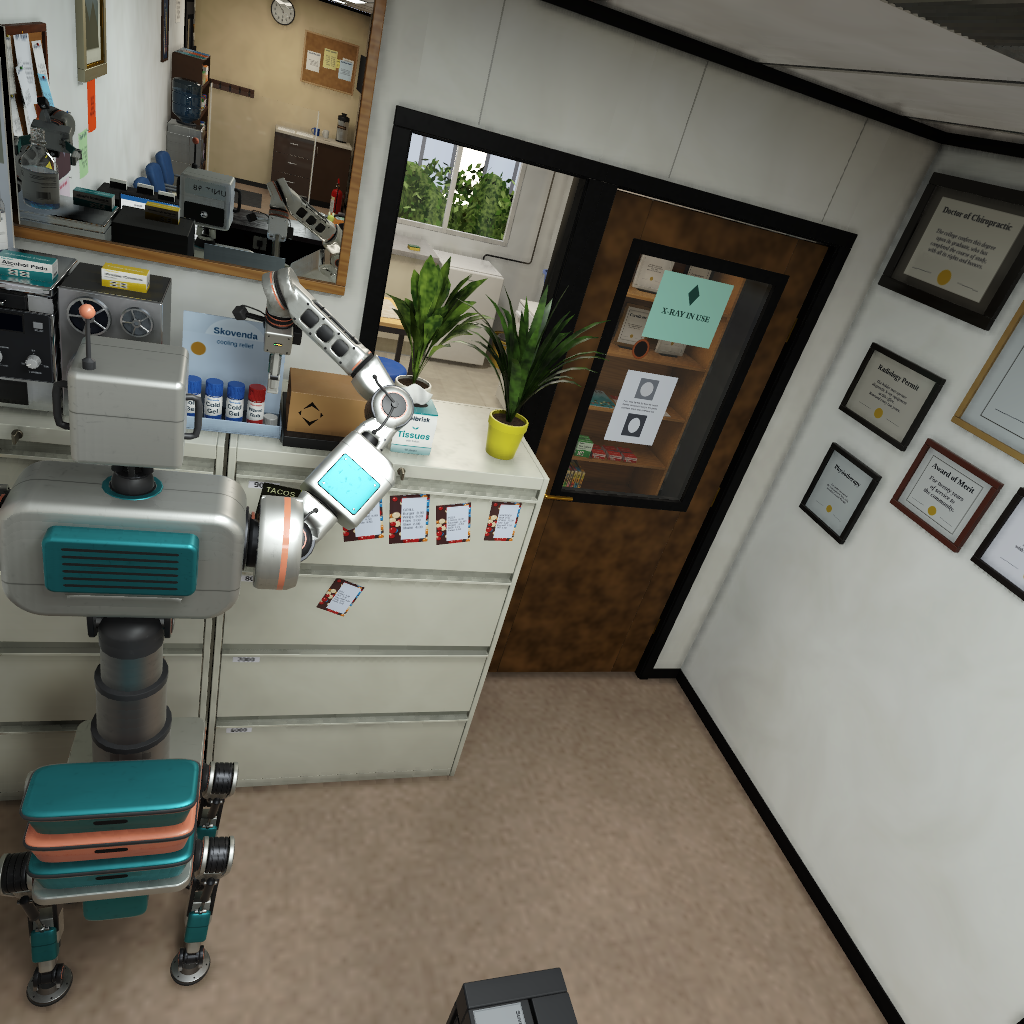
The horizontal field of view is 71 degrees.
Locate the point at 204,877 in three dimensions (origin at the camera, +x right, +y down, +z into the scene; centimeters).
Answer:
(-75.9, 90.2, 178.2)

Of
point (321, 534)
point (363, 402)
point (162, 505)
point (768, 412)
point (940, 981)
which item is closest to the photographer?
point (162, 505)

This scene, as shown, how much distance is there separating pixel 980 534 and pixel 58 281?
8.276ft

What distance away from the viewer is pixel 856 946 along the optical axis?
2.441 m

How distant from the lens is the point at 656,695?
3.378m

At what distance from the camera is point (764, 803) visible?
2.890 metres

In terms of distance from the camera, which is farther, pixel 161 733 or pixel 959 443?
pixel 959 443

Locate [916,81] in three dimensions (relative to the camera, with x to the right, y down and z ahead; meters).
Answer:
(0.934, -0.994, 1.667)

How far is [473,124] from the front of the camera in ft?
6.483

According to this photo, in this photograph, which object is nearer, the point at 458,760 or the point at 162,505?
the point at 162,505

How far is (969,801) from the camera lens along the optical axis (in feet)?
6.947

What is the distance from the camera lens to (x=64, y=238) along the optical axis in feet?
6.058

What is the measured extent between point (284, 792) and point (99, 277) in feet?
5.572

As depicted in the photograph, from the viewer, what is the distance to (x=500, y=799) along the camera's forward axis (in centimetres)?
265.4

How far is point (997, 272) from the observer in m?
2.151

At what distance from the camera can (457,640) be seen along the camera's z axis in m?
2.318

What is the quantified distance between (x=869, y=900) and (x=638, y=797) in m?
0.833

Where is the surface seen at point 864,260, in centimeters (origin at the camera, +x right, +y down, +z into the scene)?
(123.8, -88.4, 253.7)

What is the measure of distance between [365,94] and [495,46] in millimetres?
367

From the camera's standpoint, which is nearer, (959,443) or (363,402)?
(363,402)

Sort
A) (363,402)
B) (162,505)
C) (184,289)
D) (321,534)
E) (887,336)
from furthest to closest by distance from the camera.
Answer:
(887,336) > (184,289) > (363,402) > (321,534) > (162,505)

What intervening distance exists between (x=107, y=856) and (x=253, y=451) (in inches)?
36.51

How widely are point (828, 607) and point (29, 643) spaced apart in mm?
2567
